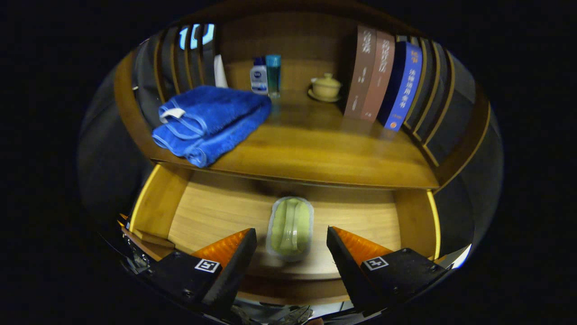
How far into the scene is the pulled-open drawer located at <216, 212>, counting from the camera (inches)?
9.8
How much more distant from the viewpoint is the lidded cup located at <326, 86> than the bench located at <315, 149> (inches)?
3.0
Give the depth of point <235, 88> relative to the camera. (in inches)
15.5
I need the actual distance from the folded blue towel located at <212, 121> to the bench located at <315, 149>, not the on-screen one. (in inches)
6.0
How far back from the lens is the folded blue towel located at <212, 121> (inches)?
6.6
